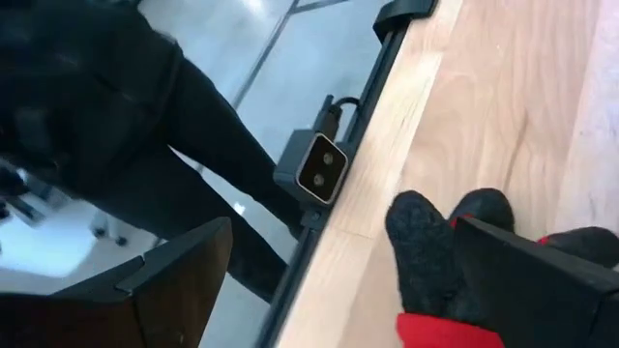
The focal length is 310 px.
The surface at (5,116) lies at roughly 45.0 cm from the camera.
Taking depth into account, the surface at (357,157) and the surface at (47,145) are 50.7 cm apart.
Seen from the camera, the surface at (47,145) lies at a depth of 48.7 cm.
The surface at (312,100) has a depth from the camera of 174.6 cm.
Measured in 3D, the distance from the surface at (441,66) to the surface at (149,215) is 58.5 cm.
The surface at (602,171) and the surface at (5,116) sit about 66.8 cm from each other.
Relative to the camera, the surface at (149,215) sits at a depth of 61.7 cm.
